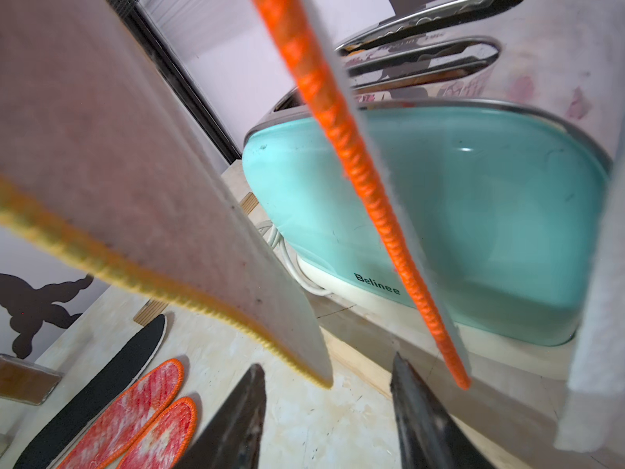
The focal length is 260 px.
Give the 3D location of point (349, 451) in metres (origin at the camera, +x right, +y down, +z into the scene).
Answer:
(0.030, 0.160, 0.213)

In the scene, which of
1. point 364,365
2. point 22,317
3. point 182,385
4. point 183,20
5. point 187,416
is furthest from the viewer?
point 22,317

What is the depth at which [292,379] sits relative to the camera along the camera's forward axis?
0.27 m

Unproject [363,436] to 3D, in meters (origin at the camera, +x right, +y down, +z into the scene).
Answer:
(0.042, 0.150, 0.214)

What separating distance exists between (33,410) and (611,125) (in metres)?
0.71

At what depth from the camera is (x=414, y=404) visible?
0.08m

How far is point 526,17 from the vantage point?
0.397ft

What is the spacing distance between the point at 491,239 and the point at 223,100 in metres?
0.67

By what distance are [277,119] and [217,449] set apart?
170mm

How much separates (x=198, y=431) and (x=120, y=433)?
4.25 inches

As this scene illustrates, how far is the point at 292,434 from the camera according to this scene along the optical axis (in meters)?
0.24

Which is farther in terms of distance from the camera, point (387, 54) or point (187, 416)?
point (187, 416)

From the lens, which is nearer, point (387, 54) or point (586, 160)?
point (586, 160)

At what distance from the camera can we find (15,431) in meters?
0.43

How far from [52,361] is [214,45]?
0.62 m

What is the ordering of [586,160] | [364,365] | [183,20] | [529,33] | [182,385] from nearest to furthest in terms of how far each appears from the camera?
[586,160] < [529,33] < [364,365] < [182,385] < [183,20]

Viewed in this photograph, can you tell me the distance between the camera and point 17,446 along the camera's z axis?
412 millimetres

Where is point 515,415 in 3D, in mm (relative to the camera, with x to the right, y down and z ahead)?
(140, 116, 177)

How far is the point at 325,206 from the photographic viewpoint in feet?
0.60

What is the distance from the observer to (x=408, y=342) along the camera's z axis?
23.9 centimetres

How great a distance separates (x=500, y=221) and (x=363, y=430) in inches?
7.48

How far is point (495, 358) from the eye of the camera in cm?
19.1

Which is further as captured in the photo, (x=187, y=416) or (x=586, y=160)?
(x=187, y=416)
